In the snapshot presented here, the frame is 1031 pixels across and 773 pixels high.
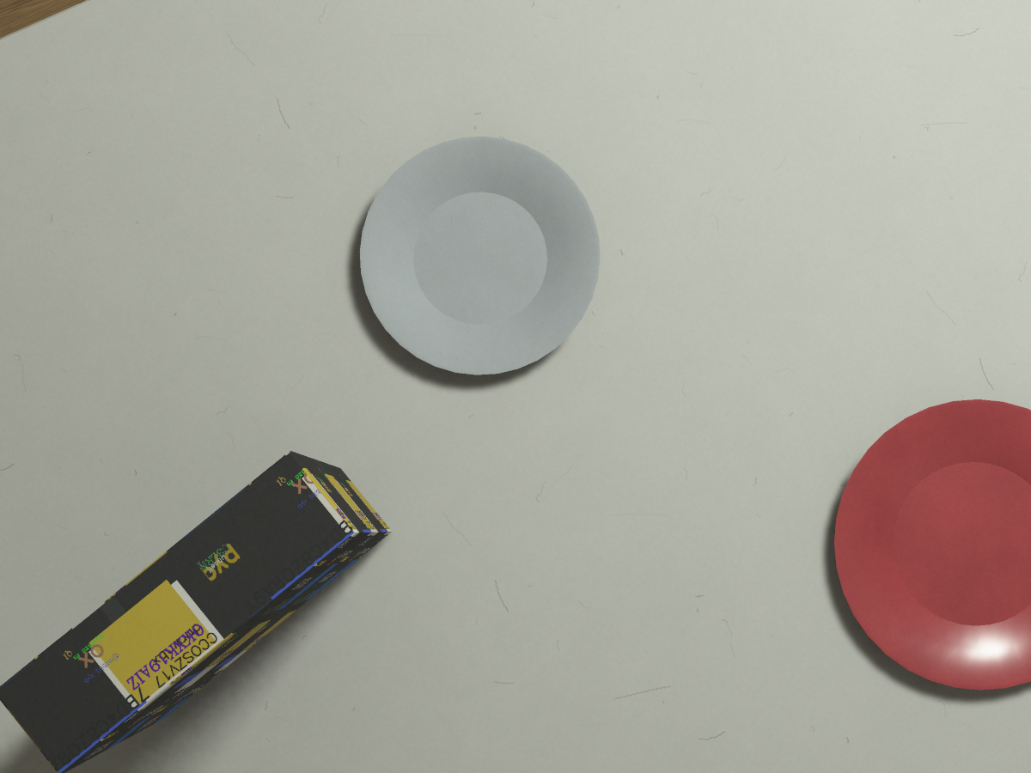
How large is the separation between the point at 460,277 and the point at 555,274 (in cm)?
6.5

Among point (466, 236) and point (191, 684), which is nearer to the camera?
point (191, 684)

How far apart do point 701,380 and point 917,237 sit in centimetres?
17.7

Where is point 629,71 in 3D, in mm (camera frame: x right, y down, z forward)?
(78, -216, 1292)

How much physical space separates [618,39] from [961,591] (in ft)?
1.447

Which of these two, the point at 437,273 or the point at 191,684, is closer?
the point at 191,684

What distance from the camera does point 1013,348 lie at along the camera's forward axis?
4.194 ft

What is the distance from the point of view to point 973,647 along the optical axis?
1253 millimetres

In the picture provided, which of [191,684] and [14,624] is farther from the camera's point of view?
[14,624]

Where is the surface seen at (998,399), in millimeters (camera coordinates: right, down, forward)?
(327, 9, 1276)

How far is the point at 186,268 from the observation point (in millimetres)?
1281

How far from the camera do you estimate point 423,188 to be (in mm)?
1274

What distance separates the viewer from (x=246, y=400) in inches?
50.19

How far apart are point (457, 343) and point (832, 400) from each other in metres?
0.257

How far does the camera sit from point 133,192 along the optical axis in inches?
50.60

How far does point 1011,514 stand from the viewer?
1.266 m

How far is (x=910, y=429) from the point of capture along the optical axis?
1259 mm
